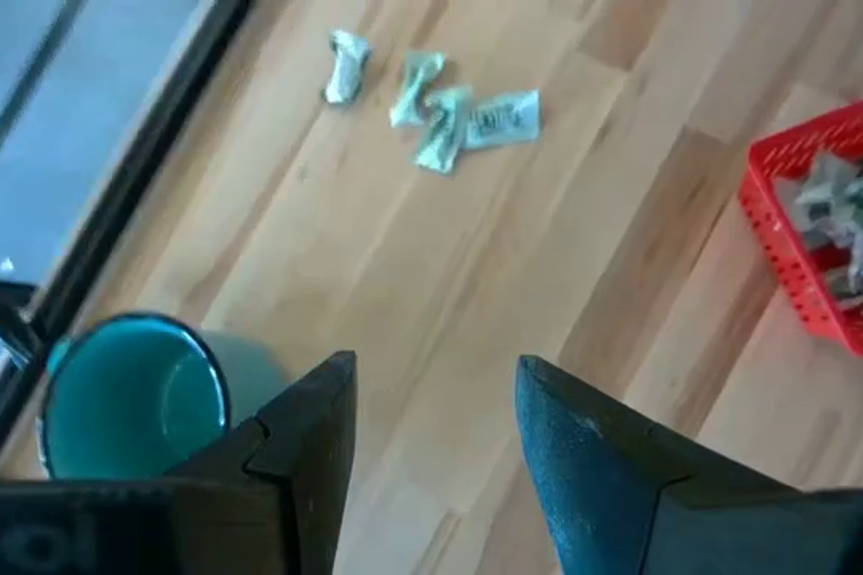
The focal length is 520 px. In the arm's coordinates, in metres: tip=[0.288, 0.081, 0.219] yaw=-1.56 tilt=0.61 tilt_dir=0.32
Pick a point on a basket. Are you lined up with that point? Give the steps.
Basket: pixel (860, 128)
Spot straight below the gripper: (490, 401)
Error right in the picture ~ 0.197 m
Error up in the picture ~ 0.135 m
Picture right, in the arm's axes = (cos(yaw), sin(yaw)) = (cos(-1.56), sin(-1.56)) = (0.011, -1.000)
Picture up, in the arm's axes = (-sin(yaw), cos(yaw)) = (1.000, 0.011)
Move = error right * picture right + error up * picture up = 0.197 * (0.011, -1.000) + 0.135 * (1.000, 0.011) = (0.137, -0.196) m
Goal = tip + move = (0.288, 0.081) + (0.137, -0.196) = (0.425, -0.115) m
Length of the move = sqrt(0.137**2 + (-0.196)**2) = 0.239 m
Lined up (within 0.02 m)? 0.239 >= 0.02, so no
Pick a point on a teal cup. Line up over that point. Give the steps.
Teal cup: pixel (157, 384)
Spot straight below the gripper: (490, 401)
Error right in the picture ~ -0.218 m
Error up in the picture ~ 0.012 m
Picture right, in the arm's axes = (cos(yaw), sin(yaw)) = (cos(-1.56), sin(-1.56)) = (0.011, -1.000)
Picture up, in the arm's axes = (-sin(yaw), cos(yaw)) = (1.000, 0.011)
Move = error right * picture right + error up * picture up = -0.218 * (0.011, -1.000) + 0.012 * (1.000, 0.011) = (0.010, 0.218) m
Goal = tip + move = (0.288, 0.081) + (0.010, 0.218) = (0.298, 0.299) m
Length of the move = sqrt(0.010**2 + 0.218**2) = 0.218 m
Lined up already (within 0.02 m)? 0.218 >= 0.02, so no
